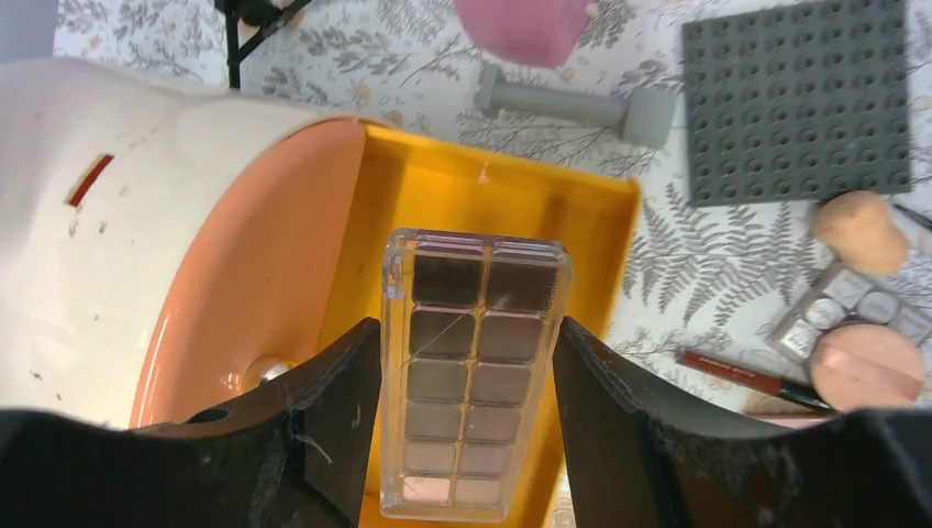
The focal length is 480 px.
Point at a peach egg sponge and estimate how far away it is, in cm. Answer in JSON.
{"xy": [861, 231], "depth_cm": 27.7}
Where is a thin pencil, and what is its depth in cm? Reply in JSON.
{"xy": [747, 374], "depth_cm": 32.0}
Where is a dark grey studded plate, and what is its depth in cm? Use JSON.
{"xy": [797, 99], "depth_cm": 30.9}
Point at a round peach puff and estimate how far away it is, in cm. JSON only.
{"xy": [868, 366], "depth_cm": 28.8}
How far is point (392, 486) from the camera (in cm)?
17.8
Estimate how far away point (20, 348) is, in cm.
16.2
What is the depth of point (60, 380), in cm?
15.7
